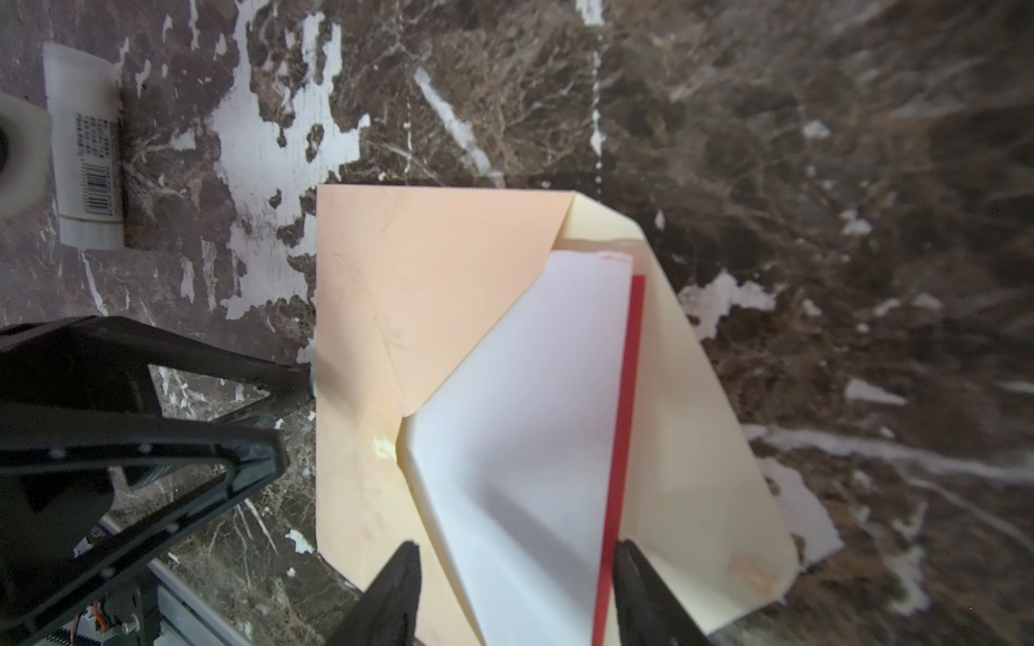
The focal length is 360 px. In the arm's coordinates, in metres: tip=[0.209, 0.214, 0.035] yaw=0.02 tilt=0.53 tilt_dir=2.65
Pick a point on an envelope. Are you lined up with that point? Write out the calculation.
Envelope: at (428, 259)
Spot straight below the gripper: (536, 490)
Error right in the image ≈ -0.045 m
Error up in the image ≈ 0.063 m
Image right, in the arm's axes = (cos(yaw), sin(yaw)) = (cos(0.02), sin(0.02)) = (1.000, 0.020)
Image up, in the arm's axes = (-sin(yaw), cos(yaw)) = (-0.020, 1.000)
Move = error right · image right + error up · image up = -0.045 · (1.000, 0.020) + 0.063 · (-0.020, 1.000) = (-0.046, 0.062) m
New position = tip + move = (0.209, 0.214) + (-0.046, 0.062) = (0.163, 0.276) m
Length of the move = √((-0.046)² + 0.062²) = 0.077 m
Lined up (within 0.02 m)? 0.077 ≥ 0.02, so no
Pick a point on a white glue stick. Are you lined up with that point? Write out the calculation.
White glue stick: at (91, 213)
Spot straight below the gripper: (536, 490)
Error right in the image ≈ -0.272 m
Error up in the image ≈ 0.081 m
Image right, in the arm's axes = (cos(yaw), sin(yaw)) = (cos(0.02), sin(0.02)) = (1.000, 0.020)
Image up, in the arm's axes = (-sin(yaw), cos(yaw)) = (-0.020, 1.000)
Move = error right · image right + error up · image up = -0.272 · (1.000, 0.020) + 0.081 · (-0.020, 1.000) = (-0.274, 0.076) m
New position = tip + move = (0.209, 0.214) + (-0.274, 0.076) = (-0.065, 0.290) m
Length of the move = √((-0.274)² + 0.076²) = 0.284 m
Lined up (within 0.02 m)? 0.284 ≥ 0.02, so no
